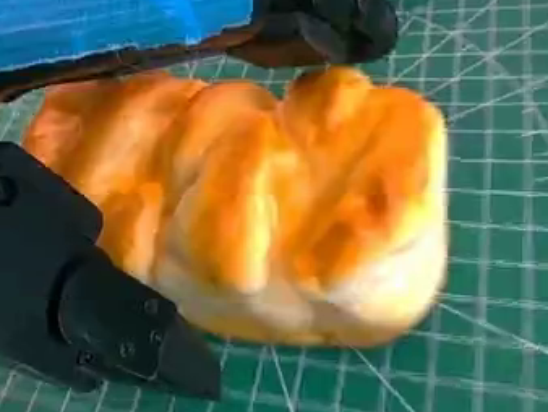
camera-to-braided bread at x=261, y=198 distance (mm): 130
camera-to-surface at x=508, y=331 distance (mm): 142
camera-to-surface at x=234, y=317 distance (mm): 139
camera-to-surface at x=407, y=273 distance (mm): 125
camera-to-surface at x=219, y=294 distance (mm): 133
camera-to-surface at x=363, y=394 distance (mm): 143
